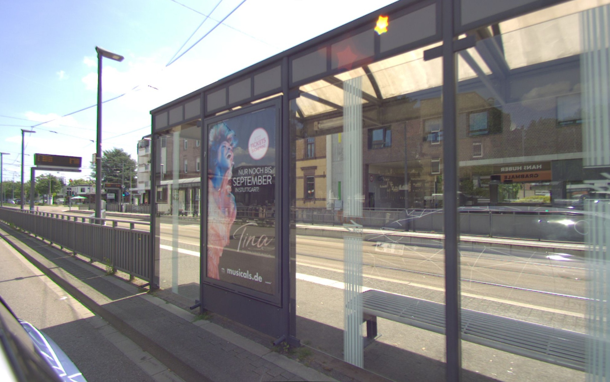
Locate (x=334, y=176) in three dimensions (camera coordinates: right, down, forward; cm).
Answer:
(27, -10, 246)

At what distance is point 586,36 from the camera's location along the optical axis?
4.84 feet

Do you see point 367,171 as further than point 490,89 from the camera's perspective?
No

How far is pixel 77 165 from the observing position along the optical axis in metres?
14.3

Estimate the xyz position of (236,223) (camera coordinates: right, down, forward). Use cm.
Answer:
(-378, 192, 1875)

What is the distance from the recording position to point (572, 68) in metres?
2.89

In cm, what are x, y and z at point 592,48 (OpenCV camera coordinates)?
(137, -64, 149)

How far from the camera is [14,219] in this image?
621 inches

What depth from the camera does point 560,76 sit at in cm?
299

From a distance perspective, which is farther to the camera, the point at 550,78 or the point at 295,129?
the point at 550,78

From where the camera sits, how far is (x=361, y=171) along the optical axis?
2324 mm

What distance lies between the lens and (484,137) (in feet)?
66.3

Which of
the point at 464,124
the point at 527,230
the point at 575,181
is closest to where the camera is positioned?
the point at 464,124

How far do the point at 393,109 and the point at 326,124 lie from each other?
1.97m

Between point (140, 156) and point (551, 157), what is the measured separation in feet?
182

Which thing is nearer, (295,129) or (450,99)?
(450,99)

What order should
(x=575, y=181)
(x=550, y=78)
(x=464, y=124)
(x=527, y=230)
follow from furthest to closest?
(x=575, y=181)
(x=527, y=230)
(x=550, y=78)
(x=464, y=124)

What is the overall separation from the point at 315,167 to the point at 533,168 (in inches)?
1059

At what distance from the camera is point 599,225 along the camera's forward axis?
1.48 meters

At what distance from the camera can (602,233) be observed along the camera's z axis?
1465 mm

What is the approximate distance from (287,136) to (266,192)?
21.6 inches

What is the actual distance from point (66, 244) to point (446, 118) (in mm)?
9486

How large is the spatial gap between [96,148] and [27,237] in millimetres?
8228
